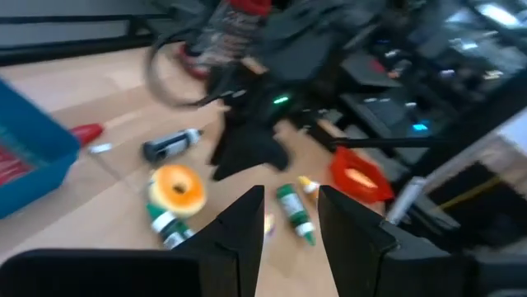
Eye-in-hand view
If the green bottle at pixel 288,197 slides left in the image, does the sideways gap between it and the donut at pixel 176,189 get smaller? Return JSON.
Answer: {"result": "yes"}
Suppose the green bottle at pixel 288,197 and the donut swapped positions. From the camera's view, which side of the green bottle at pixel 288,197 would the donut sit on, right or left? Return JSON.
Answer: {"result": "right"}
